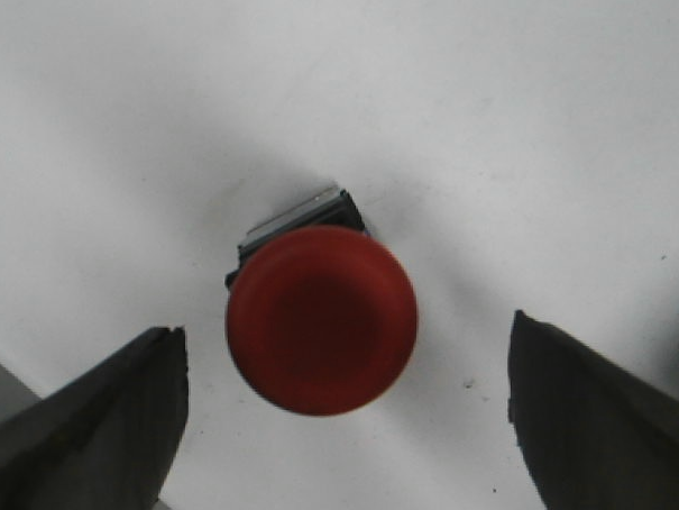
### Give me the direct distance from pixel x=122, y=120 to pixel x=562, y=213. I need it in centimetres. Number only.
15

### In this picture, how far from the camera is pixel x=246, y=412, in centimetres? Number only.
19

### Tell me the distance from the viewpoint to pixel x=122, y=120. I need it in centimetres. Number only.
17

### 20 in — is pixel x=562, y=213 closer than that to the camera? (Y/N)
Y

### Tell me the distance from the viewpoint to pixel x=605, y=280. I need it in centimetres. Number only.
19

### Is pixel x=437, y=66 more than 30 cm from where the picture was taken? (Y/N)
N

